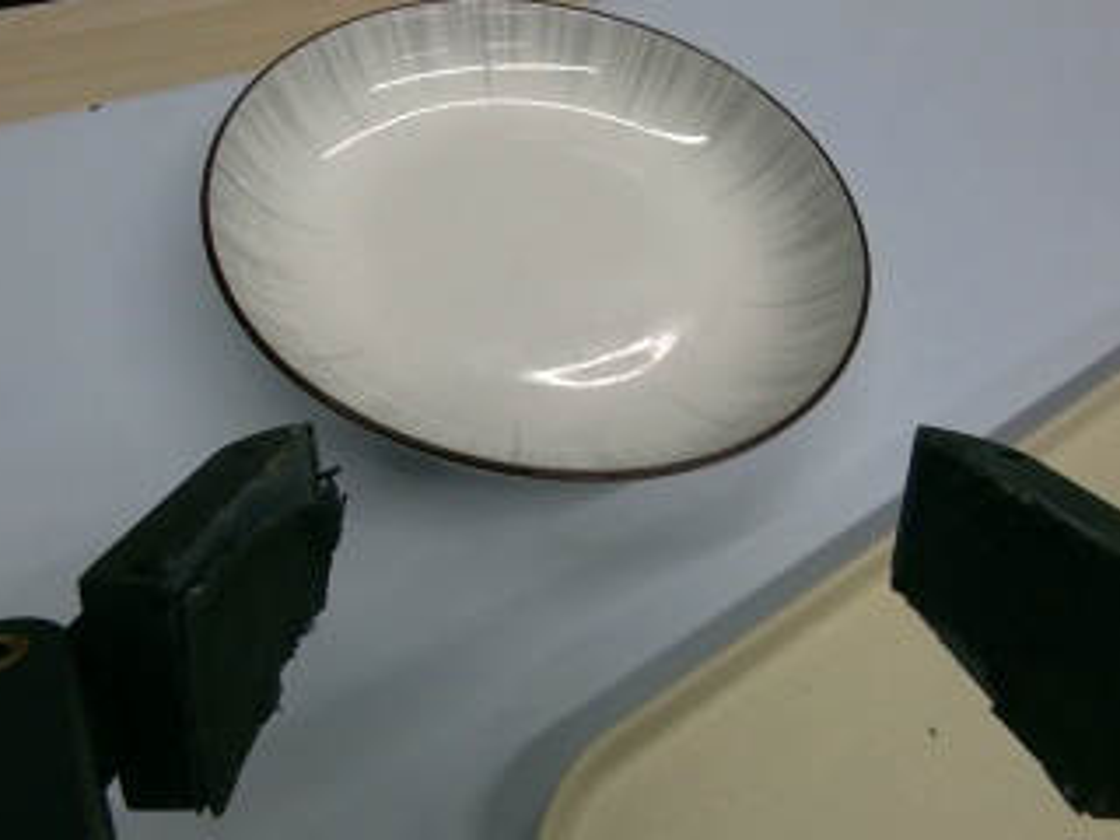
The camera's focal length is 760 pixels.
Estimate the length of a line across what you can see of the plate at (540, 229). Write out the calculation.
Real span ≈ 17.9 cm
Edge pixels: (204, 239), (862, 239)
Span in the image = 862 - 204 = 658 px
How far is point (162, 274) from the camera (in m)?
0.220
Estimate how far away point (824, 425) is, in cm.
22.9
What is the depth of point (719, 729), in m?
0.173
